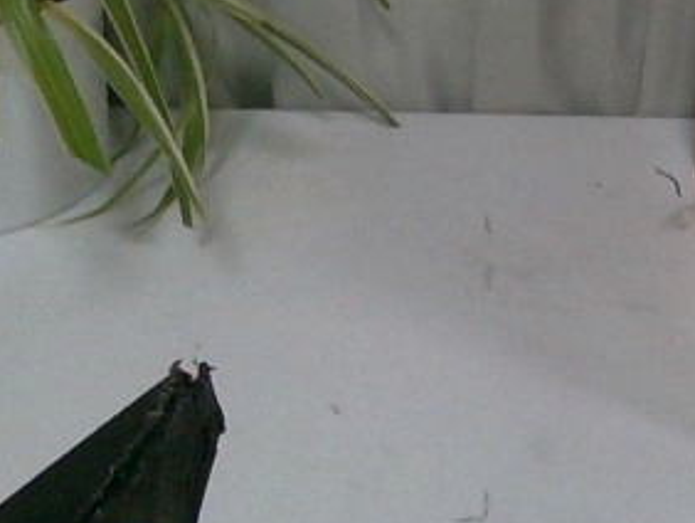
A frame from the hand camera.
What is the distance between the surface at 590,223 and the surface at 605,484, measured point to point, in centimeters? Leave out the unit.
20
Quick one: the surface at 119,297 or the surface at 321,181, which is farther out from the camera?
surface at 321,181
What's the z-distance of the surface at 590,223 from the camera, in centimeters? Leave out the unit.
58
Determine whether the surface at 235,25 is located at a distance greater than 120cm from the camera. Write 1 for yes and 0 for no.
0
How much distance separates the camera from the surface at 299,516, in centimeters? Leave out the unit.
42
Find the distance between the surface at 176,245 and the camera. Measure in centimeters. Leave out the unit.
59
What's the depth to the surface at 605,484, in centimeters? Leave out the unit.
42
